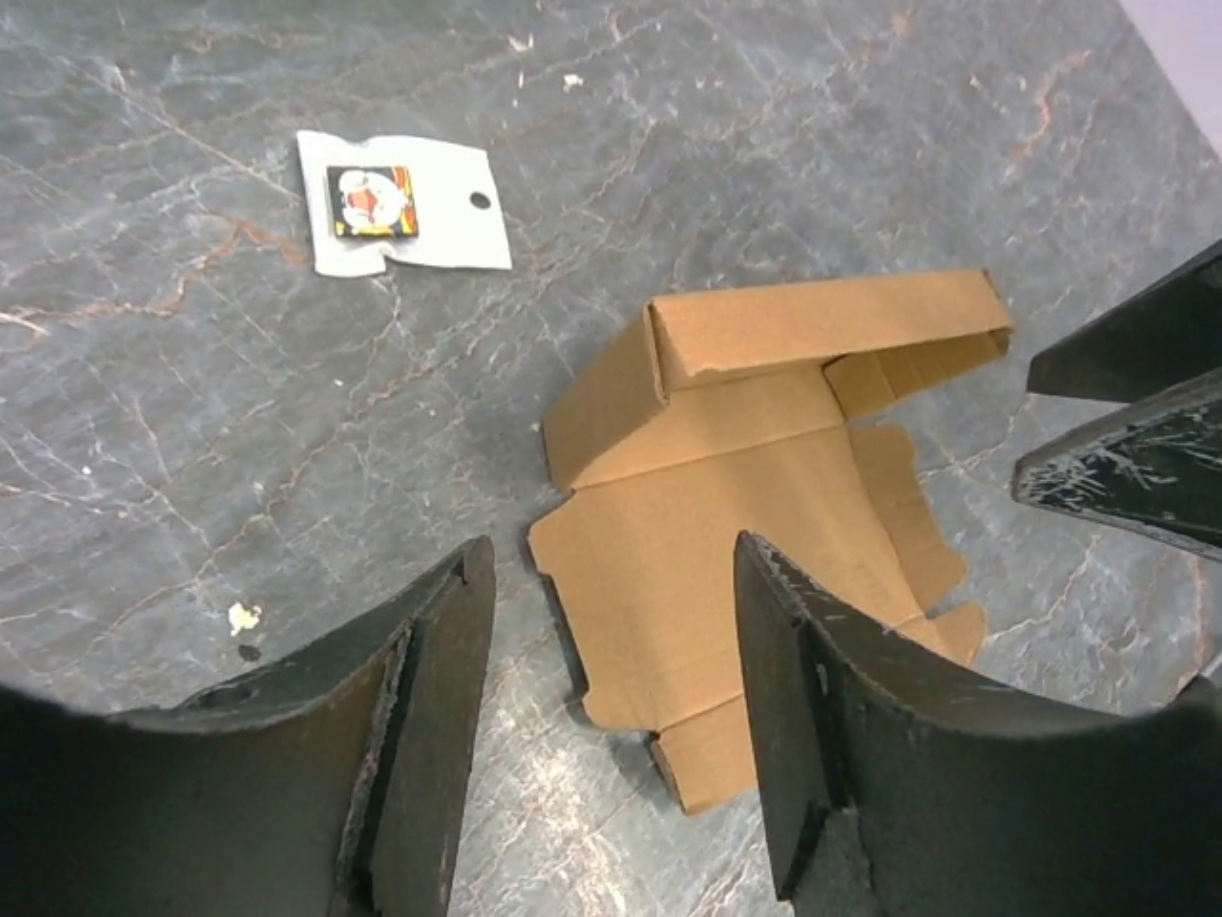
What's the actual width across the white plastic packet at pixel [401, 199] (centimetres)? 6.3
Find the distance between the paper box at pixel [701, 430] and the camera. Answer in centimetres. 27.4
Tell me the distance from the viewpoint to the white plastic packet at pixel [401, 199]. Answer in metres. 0.245
